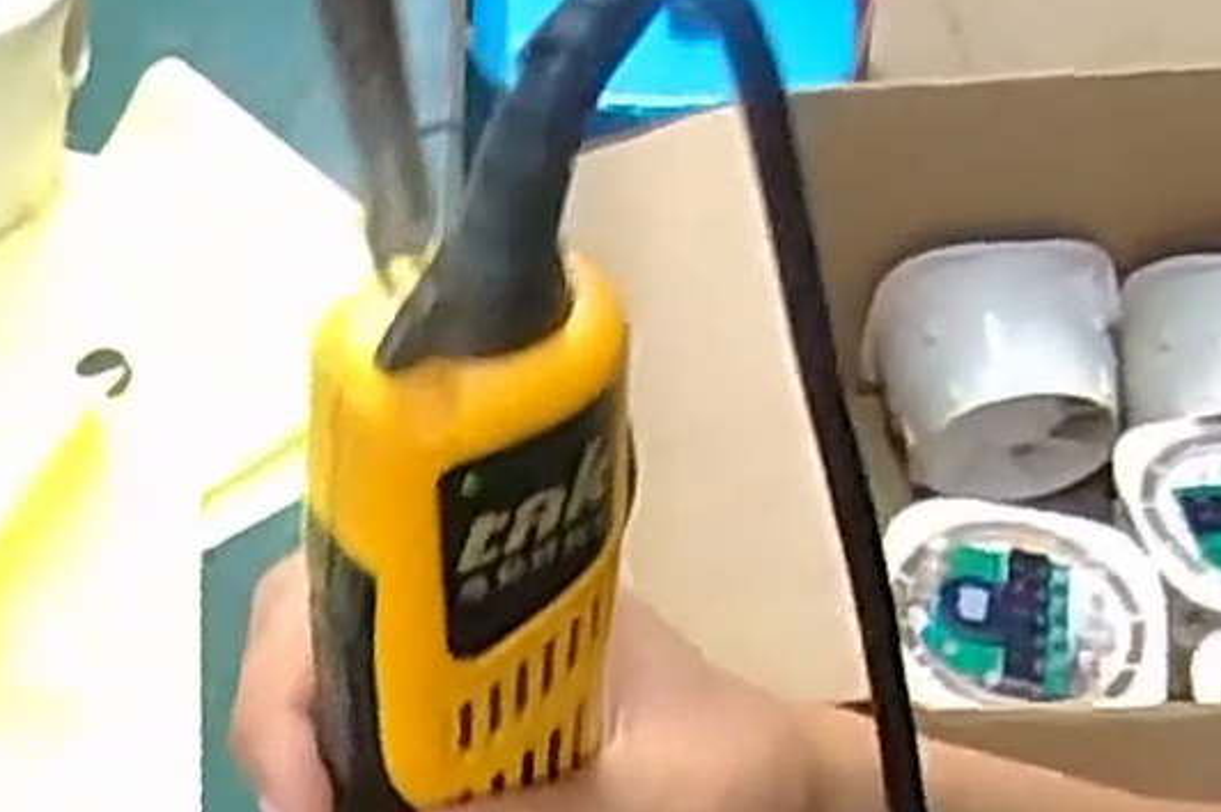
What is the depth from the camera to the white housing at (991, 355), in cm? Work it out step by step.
Edges: (1002, 240), (1002, 503)
True span across the line of sight ≈ 15.7 cm
Apparent span = 503 - 240 = 263 px
Focal length ≈ 1700 px
Depth = focal length × true span / apparent span = 1700 × 15.7 / 263 = 101.5 cm
